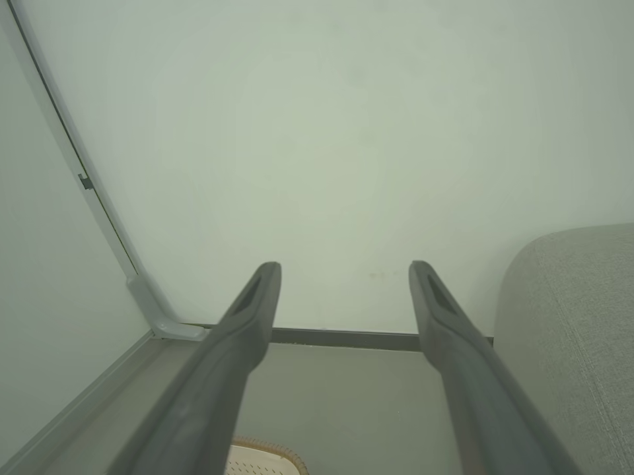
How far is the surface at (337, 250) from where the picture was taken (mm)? about 683 millimetres
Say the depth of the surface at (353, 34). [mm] about 501 millimetres
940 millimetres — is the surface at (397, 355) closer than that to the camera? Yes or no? yes
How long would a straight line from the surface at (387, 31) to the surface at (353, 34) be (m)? about 0.05 metres
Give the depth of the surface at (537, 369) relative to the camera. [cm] about 30 centimetres
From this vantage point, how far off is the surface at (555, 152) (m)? about 0.46 metres
